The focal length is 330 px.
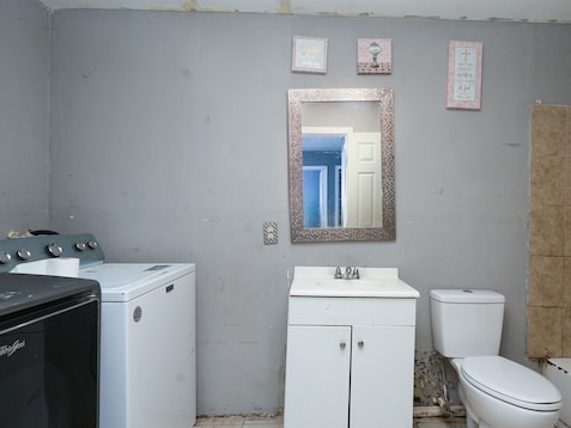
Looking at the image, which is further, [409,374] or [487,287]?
[487,287]

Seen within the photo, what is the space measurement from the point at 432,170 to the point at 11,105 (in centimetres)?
208

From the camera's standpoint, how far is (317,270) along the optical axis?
1769mm

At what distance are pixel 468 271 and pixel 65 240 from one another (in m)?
1.99

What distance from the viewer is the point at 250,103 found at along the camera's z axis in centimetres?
181

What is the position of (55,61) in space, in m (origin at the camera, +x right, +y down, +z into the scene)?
(-1.20, -0.81, 1.88)

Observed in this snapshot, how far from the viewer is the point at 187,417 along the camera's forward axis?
63.8 inches

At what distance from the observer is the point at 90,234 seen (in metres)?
1.73

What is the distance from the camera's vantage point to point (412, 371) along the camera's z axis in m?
1.38

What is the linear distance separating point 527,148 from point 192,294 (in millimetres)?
1963

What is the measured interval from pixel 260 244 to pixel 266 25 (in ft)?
3.89

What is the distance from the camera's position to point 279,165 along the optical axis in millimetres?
1795

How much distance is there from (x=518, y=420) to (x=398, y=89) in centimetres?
161

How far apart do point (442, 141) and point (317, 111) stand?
71 centimetres

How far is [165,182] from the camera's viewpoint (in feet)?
6.06

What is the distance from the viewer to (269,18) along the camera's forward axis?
1.80 meters

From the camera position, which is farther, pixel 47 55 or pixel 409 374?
pixel 47 55

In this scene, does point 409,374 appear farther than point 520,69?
No

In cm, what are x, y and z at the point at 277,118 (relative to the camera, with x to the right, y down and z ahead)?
(-4, -52, 180)

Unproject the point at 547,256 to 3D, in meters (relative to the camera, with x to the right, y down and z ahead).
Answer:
(1.45, 0.23, 1.67)

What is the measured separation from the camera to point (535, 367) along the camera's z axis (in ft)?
5.60
